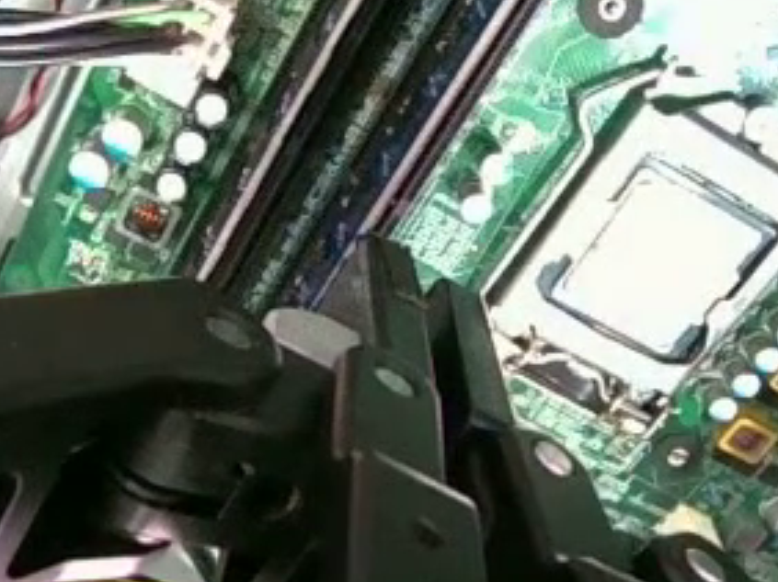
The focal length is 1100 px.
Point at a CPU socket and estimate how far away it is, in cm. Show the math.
Location: (677, 219)
Opposite edges: (560, 359), (744, 143)
Span in pixels = √((744 - 560)² + (359 - 143)²) = 284 px
Physical span ≈ 5.8 cm
Depth = focal length × physical span / span in pixels = 1100 × 5.8 / 284 = 22.5 cm
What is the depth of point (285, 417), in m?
0.12
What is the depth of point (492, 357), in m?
0.15
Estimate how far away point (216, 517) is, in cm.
11.3
